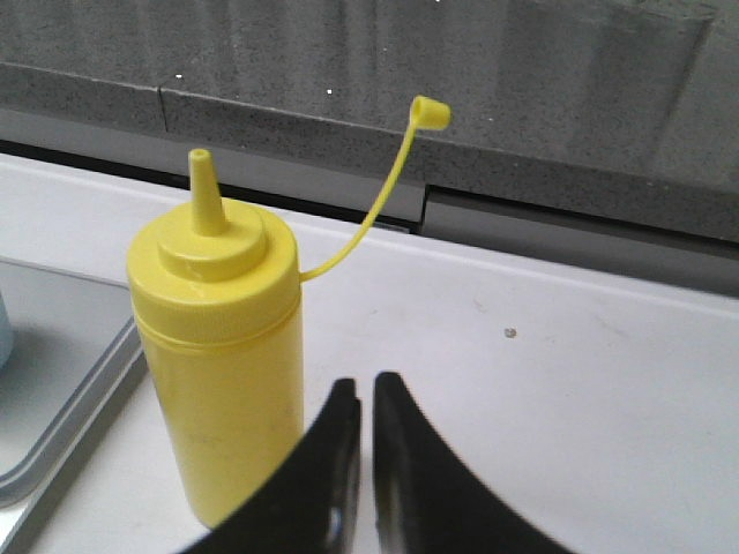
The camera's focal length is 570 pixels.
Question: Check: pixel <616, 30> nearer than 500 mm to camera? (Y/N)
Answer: N

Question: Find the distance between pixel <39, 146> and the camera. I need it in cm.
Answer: Approx. 54.2 cm

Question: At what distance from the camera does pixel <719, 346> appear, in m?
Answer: Approx. 0.409 m

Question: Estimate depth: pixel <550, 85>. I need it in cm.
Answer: Approx. 51.8 cm

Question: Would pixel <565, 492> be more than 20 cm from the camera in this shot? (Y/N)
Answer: Y

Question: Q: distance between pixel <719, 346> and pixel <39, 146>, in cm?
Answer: Approx. 60.0 cm

